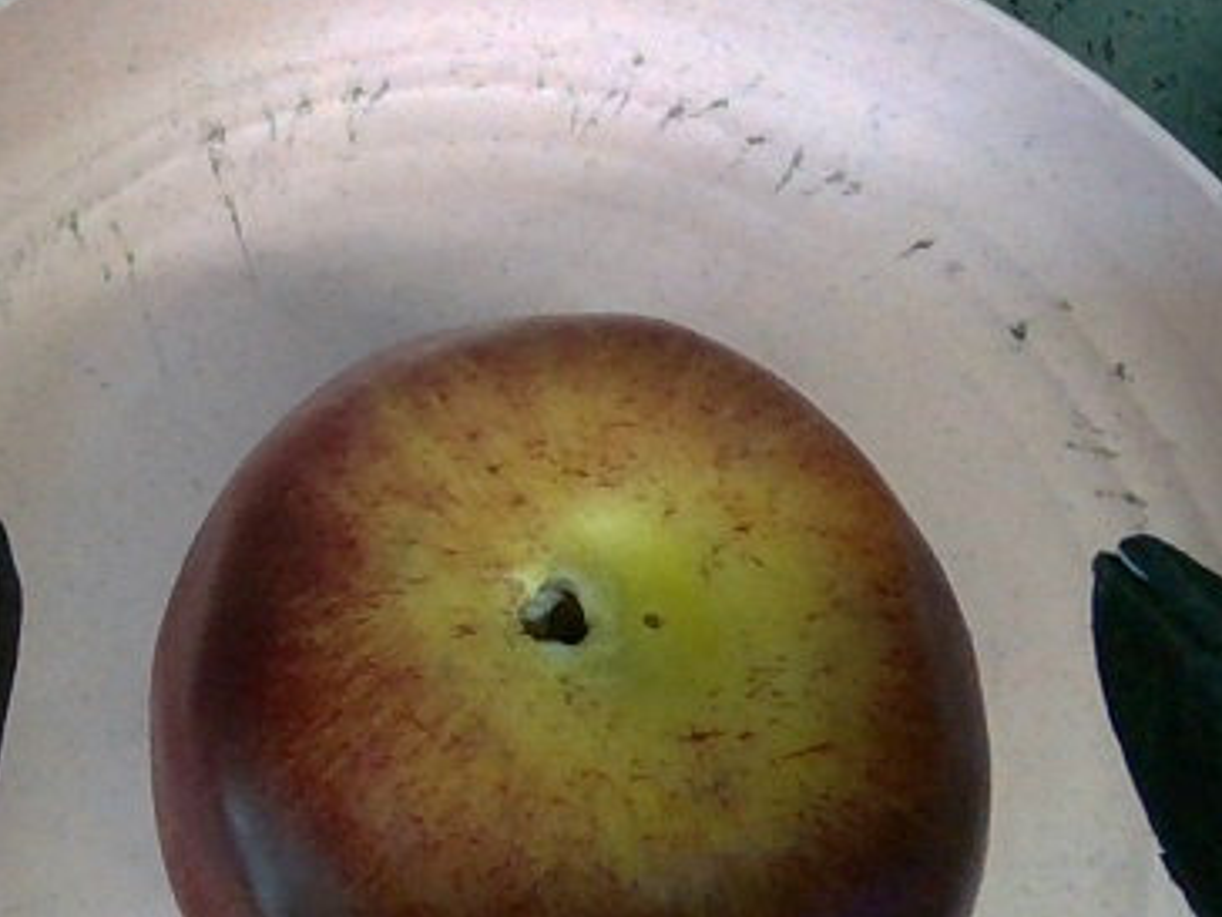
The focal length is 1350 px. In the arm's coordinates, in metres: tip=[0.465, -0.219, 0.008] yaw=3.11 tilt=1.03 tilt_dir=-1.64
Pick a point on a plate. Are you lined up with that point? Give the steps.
Plate: pixel (357, 142)
Going straight down, the gripper lands at: (532, 587)
Error right in the image ≈ -0.014 m
Error up in the image ≈ 0.084 m
Image right, in the arm's axes = (cos(yaw), sin(yaw)) = (cos(3.11), sin(3.11)) = (-1.000, 0.032)
Image up, in the arm's axes = (-sin(yaw), cos(yaw)) = (-0.032, -1.000)
Move = error right × image right + error up × image up = -0.014 × (-1.000, 0.032) + 0.084 × (-0.032, -1.000) = (0.011, -0.084) m
Goal = tip + move = (0.465, -0.219) + (0.011, -0.084) = (0.476, -0.303) m
Distance to move = √(0.011² + (-0.084)²) = 0.085 m
Lined up (within 0.02 m)? 0.085 ≥ 0.02, so no
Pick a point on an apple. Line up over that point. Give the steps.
Apple: pixel (575, 696)
Going straight down, the gripper lands at: (532, 587)
Error right in the image ≈ 0.003 m
Error up in the image ≈ -0.008 m
Image right, in the arm's axes = (cos(yaw), sin(yaw)) = (cos(3.11), sin(3.11)) = (-1.000, 0.032)
Image up, in the arm's axes = (-sin(yaw), cos(yaw)) = (-0.032, -1.000)
Move = error right × image right + error up × image up = 0.003 × (-1.000, 0.032) + (-0.008) × (-0.032, -1.000) = (-0.003, 0.008) m
Goal = tip + move = (0.465, -0.219) + (-0.003, 0.008) = (0.462, -0.211) m
Distance to move = √((-0.003)² + 0.008²) = 0.009 m
Lined up to begin with (within 0.02 m)? 0.009 < 0.02, so yes
